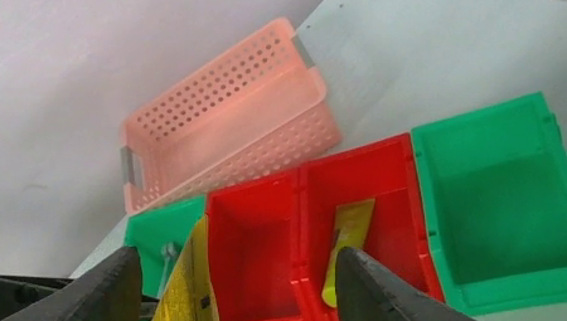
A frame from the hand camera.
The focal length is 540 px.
Question: Is the separation between the point at (135,136) and the camera under 100 cm? (yes/no)
Answer: Yes.

Question: Give the range difference of the point at (350,95) relative to the point at (418,229). No need to be exact.
Answer: From the camera, the point at (350,95) is more distant than the point at (418,229) by 26 cm.

Question: Has the point at (308,208) got more than 30 cm of space between it and the camera? (yes/no)
Answer: Yes.

Question: Camera distance of the point at (119,131)? No need to be exact.
Answer: The distance between the lens and the point at (119,131) is 82 cm.

Question: Find the distance between the point at (337,63) and the camera. No need to be exact.
Answer: The point at (337,63) lies at roughly 79 cm from the camera.

